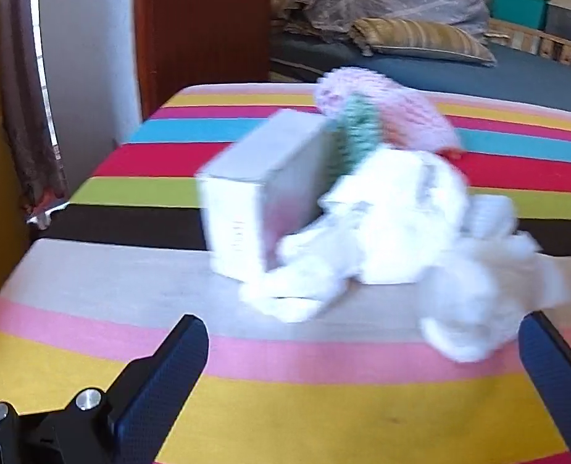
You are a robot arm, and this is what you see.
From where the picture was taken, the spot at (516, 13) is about 255.9 centimetres away.
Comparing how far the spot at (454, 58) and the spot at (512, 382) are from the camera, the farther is the spot at (454, 58).
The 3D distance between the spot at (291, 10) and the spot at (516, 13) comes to 239.6 centimetres.
